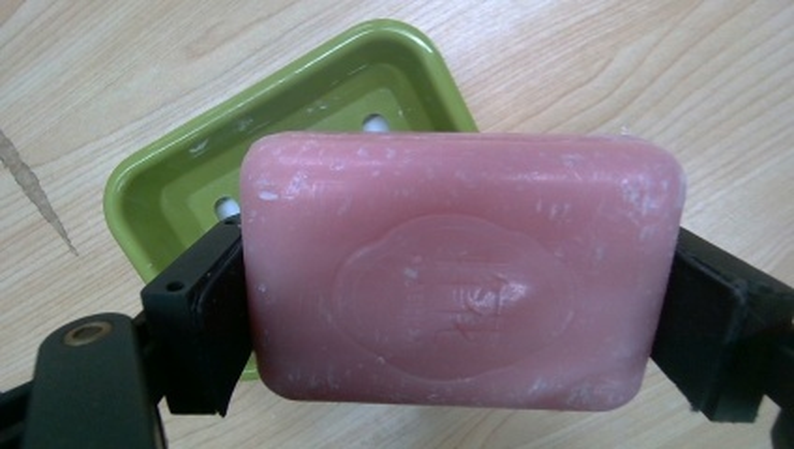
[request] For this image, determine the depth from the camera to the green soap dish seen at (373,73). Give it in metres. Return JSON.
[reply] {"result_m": 0.154}
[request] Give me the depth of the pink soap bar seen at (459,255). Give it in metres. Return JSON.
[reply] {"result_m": 0.064}
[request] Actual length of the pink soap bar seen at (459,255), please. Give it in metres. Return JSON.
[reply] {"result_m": 0.071}
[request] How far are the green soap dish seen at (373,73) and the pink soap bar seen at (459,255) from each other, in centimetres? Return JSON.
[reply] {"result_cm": 11.0}
